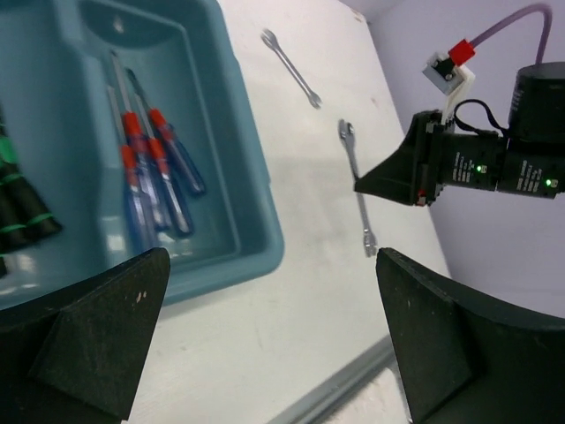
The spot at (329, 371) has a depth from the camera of 0.448 meters.
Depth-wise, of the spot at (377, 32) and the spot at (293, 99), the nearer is the spot at (293, 99).
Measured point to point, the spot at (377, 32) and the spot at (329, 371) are 0.843 meters apart.
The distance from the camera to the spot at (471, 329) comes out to 0.074 meters.
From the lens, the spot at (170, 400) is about 0.305 meters away.
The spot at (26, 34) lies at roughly 0.284 meters from the camera.
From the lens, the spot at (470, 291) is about 0.094 meters away.
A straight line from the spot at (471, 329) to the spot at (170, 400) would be 0.305 meters long.
